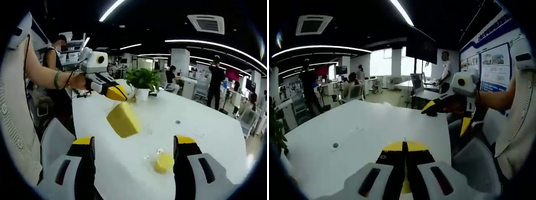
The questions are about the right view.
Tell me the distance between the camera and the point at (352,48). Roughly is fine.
approx. 3.4 metres
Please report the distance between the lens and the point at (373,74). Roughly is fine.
approx. 5.3 metres
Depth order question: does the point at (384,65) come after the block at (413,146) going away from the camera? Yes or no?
yes
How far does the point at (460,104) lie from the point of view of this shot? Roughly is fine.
approx. 0.2 metres
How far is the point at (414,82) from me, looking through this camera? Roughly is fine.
approx. 0.9 metres
